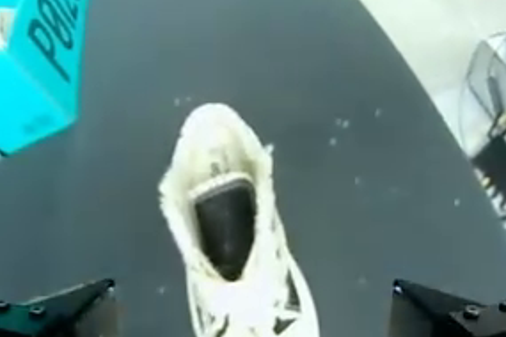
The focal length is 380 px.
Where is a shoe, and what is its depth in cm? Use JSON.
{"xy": [254, 323], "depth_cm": 24.2}
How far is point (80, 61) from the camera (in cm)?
51.3
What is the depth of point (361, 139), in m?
0.369
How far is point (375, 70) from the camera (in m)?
0.405
